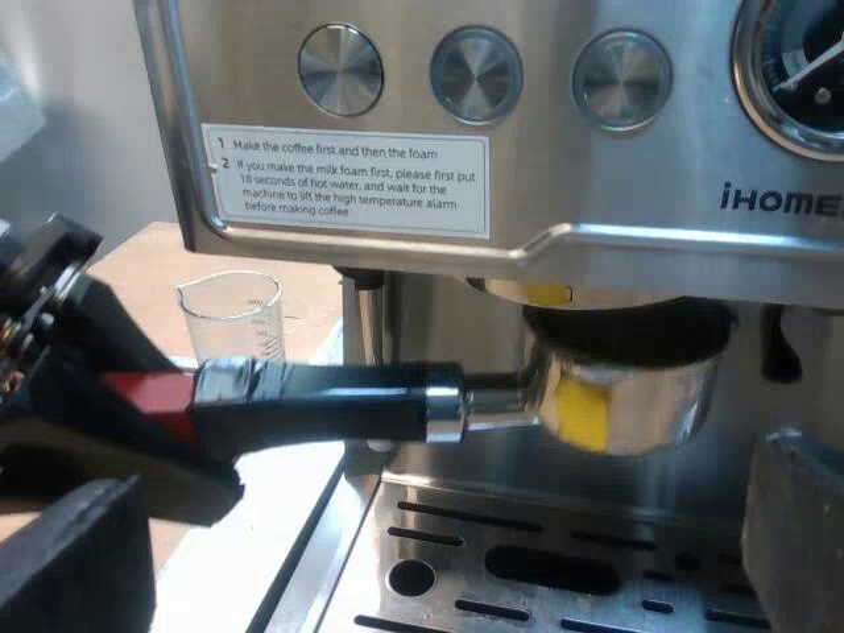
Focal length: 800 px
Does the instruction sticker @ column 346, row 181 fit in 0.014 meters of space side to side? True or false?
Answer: False.
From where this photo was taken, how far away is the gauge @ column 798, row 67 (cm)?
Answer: Depth: 16.1 centimeters.
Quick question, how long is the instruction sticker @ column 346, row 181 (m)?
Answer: 0.070 meters end to end.
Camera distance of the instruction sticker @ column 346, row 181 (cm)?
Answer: It's about 19.4 centimeters away.
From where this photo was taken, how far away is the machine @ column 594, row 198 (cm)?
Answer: It's roughly 18.2 centimeters from the lens.
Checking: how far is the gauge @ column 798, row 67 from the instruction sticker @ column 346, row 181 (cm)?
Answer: Around 10.0 centimeters, point to point.
